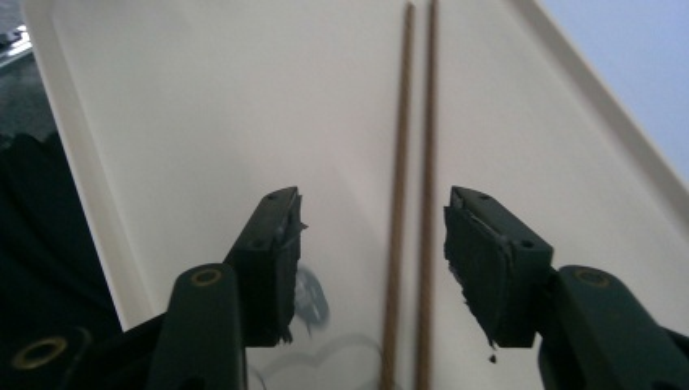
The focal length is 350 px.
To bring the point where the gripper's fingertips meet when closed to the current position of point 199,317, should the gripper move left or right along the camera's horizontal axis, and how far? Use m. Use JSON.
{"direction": "left", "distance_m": 0.033}

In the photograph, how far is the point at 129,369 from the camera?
6.0 centimetres

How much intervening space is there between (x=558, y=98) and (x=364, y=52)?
11.0cm

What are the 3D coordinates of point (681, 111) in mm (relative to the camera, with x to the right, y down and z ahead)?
(177, -44, 184)

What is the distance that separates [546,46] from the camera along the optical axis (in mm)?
195

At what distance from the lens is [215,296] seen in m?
0.06

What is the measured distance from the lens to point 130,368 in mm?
60

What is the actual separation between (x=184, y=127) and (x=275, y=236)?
0.510 ft

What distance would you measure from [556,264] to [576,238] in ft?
0.06

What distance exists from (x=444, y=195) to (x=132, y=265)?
6.67 inches

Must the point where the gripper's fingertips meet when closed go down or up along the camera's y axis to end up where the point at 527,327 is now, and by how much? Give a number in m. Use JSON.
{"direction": "down", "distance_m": 0.021}

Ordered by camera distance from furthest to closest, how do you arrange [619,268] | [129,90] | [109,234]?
1. [129,90]
2. [109,234]
3. [619,268]

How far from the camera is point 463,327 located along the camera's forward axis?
0.557 ft

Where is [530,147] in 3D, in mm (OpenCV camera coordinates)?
(98, -25, 185)

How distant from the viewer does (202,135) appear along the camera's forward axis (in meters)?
0.20

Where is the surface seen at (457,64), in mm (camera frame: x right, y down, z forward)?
(64, -74, 199)

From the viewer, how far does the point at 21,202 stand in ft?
0.88

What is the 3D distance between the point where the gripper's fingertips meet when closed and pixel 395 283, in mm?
76

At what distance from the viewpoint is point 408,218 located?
0.18 meters

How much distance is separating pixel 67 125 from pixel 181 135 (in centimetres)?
6.8

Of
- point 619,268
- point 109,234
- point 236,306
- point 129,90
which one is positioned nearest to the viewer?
point 236,306

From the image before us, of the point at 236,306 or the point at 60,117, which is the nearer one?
the point at 236,306

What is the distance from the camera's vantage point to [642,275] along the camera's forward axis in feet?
0.55

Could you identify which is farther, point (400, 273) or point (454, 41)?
point (454, 41)

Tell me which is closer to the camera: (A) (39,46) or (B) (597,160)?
(B) (597,160)

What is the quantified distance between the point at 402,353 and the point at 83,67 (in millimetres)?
250

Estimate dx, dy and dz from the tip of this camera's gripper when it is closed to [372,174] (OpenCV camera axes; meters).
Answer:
(0.007, -0.017, 0.078)
